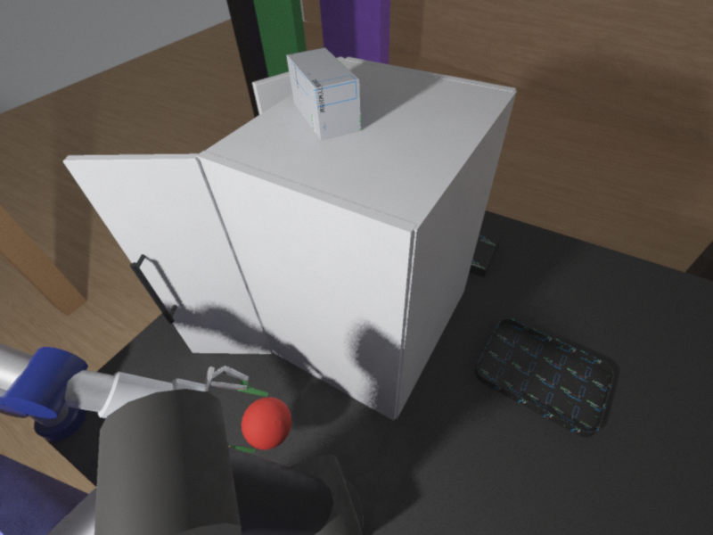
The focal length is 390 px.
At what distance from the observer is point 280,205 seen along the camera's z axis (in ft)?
1.623

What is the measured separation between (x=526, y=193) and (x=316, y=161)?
248.8 centimetres

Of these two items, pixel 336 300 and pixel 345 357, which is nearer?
pixel 336 300

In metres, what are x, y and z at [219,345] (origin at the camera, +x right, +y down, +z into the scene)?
(-0.305, 0.174, 0.870)

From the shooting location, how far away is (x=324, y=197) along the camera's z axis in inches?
17.70

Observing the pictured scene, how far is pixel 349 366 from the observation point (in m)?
0.715

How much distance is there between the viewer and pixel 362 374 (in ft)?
2.326

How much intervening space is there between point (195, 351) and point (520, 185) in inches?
97.39

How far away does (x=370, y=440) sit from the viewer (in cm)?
75.6

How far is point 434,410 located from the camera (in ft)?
2.593

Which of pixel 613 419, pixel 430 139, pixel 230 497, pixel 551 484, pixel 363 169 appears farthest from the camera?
pixel 613 419

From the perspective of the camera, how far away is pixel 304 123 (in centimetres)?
57.1

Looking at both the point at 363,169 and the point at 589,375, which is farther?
the point at 589,375

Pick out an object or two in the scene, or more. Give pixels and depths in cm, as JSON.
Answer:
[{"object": "box", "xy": [325, 93], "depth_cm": 49.2}]

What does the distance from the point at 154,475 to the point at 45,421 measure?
63.6cm

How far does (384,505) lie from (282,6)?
6.277 feet

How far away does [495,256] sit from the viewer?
107.1 centimetres

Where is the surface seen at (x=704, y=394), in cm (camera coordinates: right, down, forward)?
(70.6, 25.8, 79.2)
